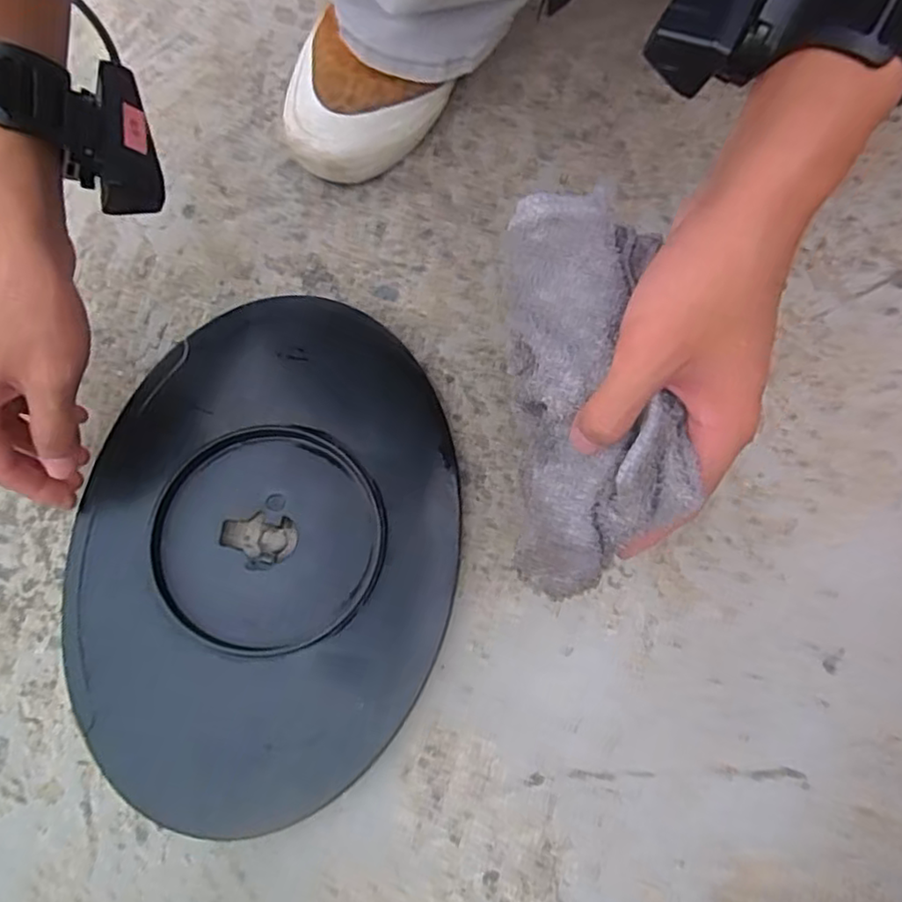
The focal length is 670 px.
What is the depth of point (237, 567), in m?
0.381
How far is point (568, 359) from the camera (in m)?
0.276
